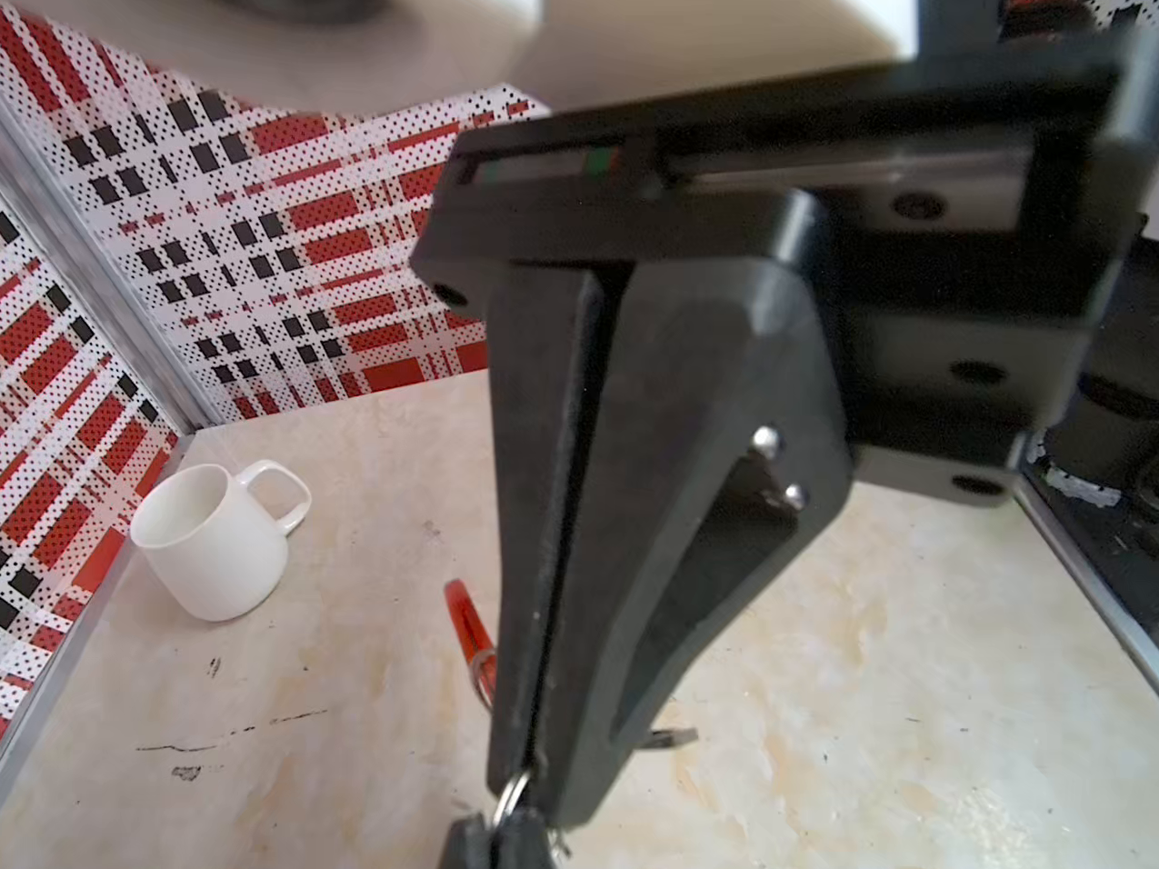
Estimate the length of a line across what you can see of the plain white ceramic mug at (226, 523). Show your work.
Physical size ≈ 11.3 cm
Opposite edges: (182, 469), (275, 584)
Size in pixels = √((275 − 182)² + (584 − 469)²) = 148 px
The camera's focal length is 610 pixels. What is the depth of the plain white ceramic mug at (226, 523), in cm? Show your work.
Depth = focal length × physical size ÷ size in pixels = 610 × 11.3 ÷ 148 = 46.6 cm
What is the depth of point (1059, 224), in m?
0.070
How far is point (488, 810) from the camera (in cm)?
34.6
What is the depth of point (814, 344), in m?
0.081
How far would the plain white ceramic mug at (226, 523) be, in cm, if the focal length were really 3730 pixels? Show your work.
Depth = focal length × physical size ÷ size in pixels = 3730 × 11.3 ÷ 148 = 284.8 cm
